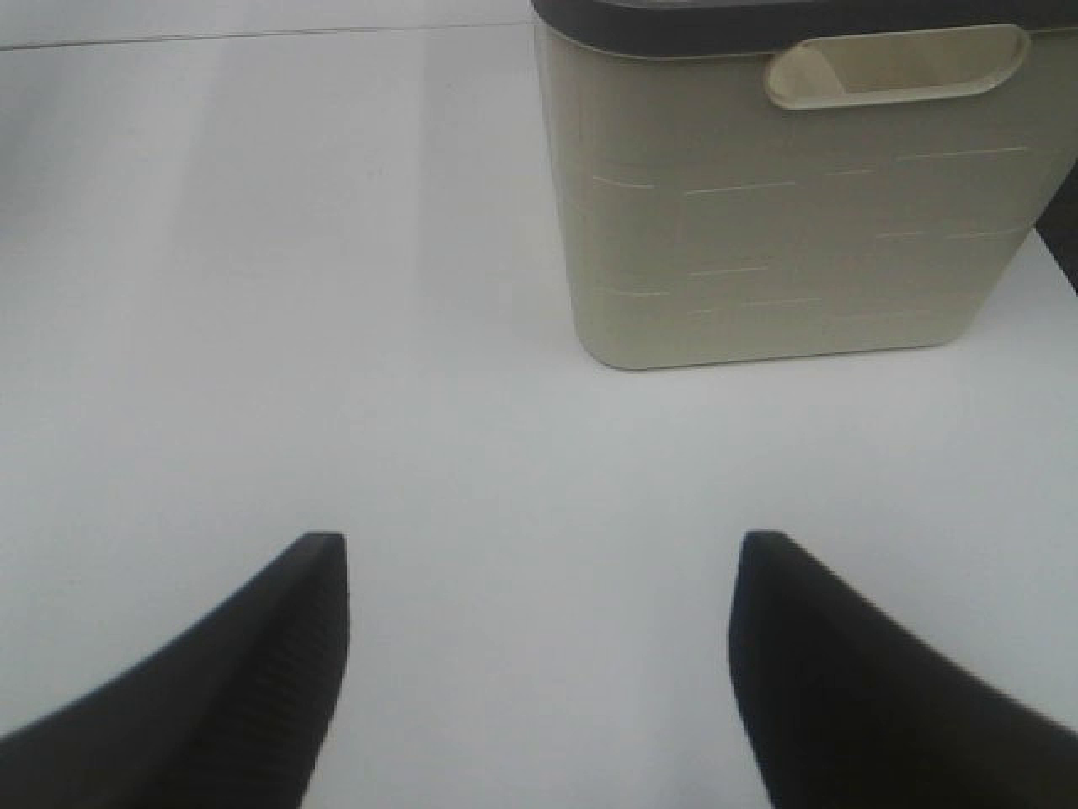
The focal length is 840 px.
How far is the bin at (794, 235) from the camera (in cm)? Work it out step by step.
Real span ≈ 20.5 cm
Opposite edges: (555, 185), (1058, 185)
Span in the image = 1058 - 555 = 503 px
Distance from the camera = focal length * real span / span in the image = 840 * 20.5 / 503 = 34.2 cm
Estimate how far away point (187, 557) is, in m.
0.387
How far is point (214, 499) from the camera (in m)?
0.405
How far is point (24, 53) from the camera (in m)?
0.652
